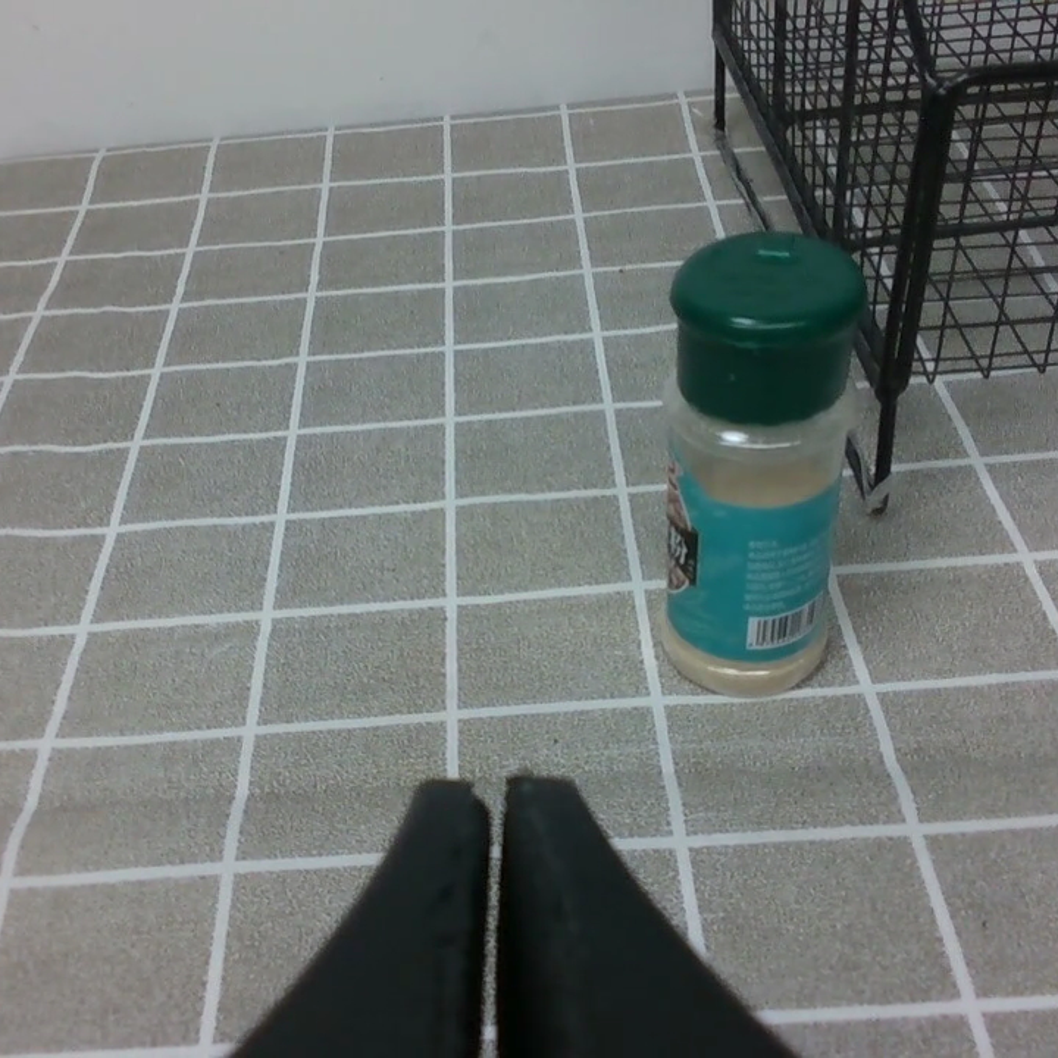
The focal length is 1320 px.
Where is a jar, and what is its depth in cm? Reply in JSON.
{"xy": [758, 470], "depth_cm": 26.8}
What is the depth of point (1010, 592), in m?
0.33
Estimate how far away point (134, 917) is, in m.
0.28
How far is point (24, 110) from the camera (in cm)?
55.9
